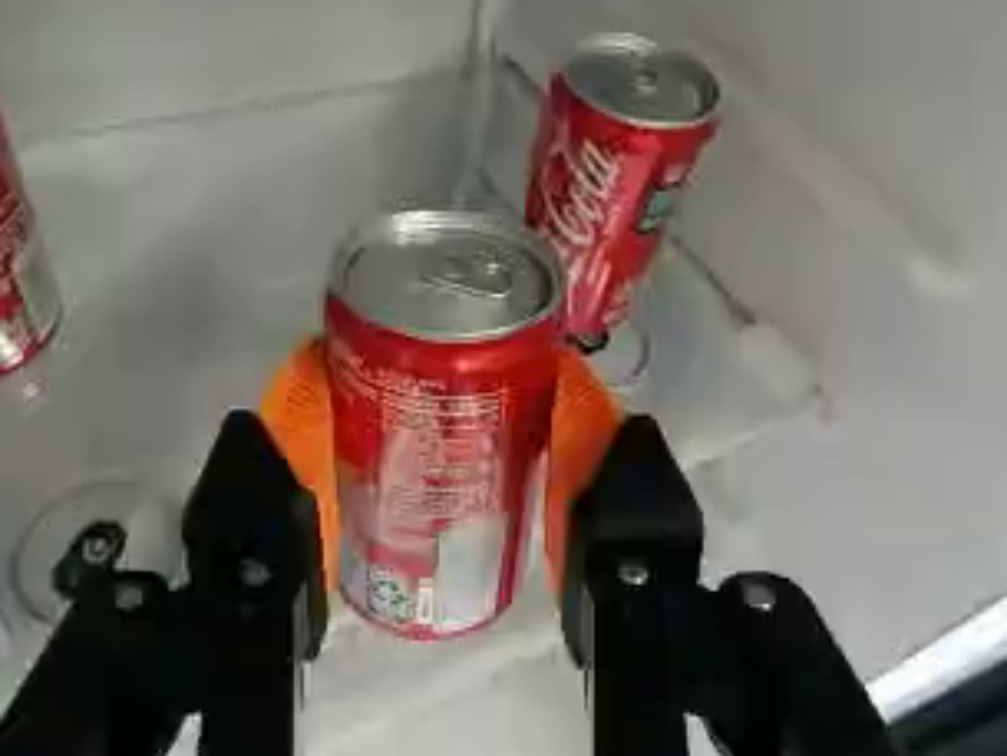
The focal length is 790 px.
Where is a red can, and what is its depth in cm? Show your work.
Location: (628, 120)
Edge pixels: (532, 151), (667, 214)
Size in the image = √((667 - 532)² + (214 - 151)²) = 149 px
Physical size ≈ 5.1 cm
Distance = focal length · physical size / size in the image = 790 · 5.1 / 149 = 27.0 cm
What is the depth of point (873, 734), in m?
0.104
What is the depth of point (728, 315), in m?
0.329
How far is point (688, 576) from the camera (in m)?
0.136
